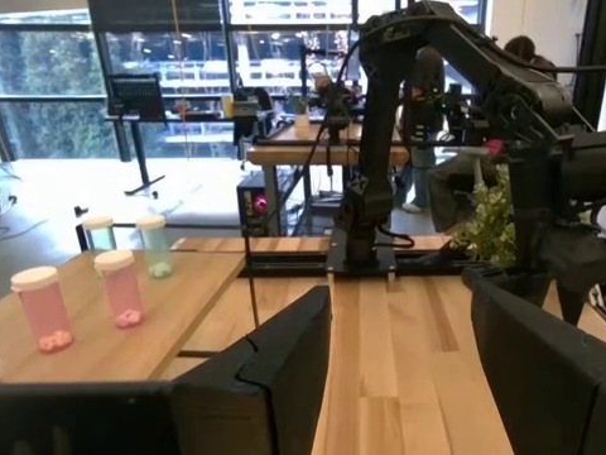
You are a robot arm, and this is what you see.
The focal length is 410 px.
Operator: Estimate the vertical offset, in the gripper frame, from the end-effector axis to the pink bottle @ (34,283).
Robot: 7.7 cm down
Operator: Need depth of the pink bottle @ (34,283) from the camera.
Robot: 28.6 cm
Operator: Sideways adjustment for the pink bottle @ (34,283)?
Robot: 24.3 cm to the left
